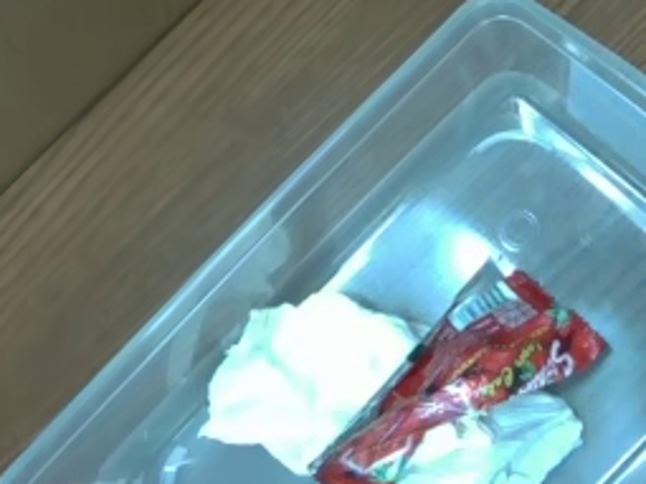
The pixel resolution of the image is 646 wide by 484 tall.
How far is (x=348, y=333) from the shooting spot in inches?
15.58

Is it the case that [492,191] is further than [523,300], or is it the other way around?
[492,191]

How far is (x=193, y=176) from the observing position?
48.1 centimetres

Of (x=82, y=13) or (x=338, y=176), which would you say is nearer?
(x=338, y=176)

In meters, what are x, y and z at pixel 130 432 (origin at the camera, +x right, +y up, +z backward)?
(-0.095, -0.093, -0.423)

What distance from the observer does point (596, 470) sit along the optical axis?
38.6 cm

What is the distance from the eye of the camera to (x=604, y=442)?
0.387 meters

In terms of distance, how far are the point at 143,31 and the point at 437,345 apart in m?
0.258

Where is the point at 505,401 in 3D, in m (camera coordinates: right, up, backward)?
(0.079, -0.068, -0.360)

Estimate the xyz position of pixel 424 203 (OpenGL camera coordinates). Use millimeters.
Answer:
(54, 21, -433)

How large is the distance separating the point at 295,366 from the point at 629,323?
0.526ft

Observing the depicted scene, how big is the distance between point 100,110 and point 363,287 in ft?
0.670

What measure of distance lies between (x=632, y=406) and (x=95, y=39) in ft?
1.124

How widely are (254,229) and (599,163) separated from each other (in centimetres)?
17.8

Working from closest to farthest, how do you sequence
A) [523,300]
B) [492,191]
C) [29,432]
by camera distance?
1. [523,300]
2. [492,191]
3. [29,432]

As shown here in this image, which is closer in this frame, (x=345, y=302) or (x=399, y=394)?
(x=399, y=394)

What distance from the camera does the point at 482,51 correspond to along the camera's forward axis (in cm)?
36.9

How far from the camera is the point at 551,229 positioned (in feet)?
1.351

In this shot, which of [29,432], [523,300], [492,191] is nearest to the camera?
[523,300]

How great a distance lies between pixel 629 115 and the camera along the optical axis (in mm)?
340

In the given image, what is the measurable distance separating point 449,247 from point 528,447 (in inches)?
4.14

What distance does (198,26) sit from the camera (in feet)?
1.636

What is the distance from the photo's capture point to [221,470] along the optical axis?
17.26 inches
